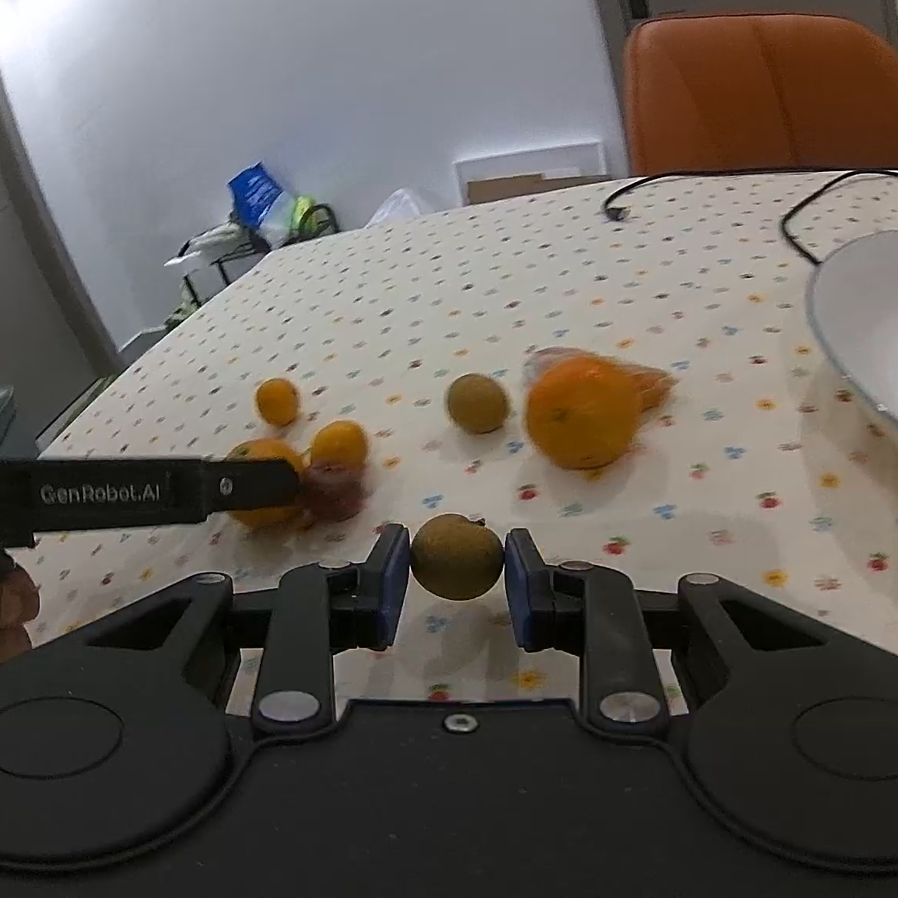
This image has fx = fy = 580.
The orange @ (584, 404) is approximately 4.2 cm in width.
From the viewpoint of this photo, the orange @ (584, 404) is 19.9 cm away.
